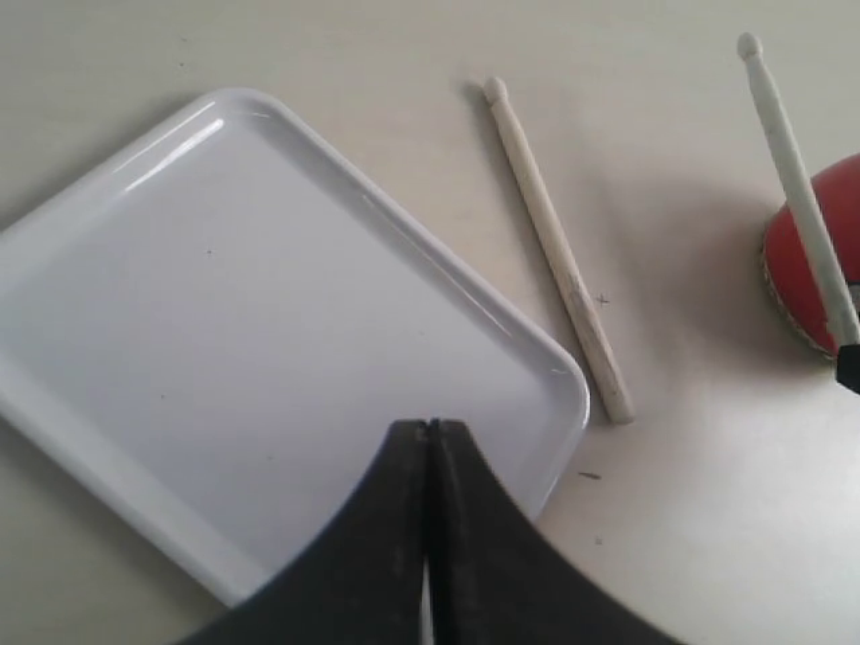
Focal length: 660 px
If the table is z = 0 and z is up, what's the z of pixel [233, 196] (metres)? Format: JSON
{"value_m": 0.000}

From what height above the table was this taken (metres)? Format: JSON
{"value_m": 0.303}

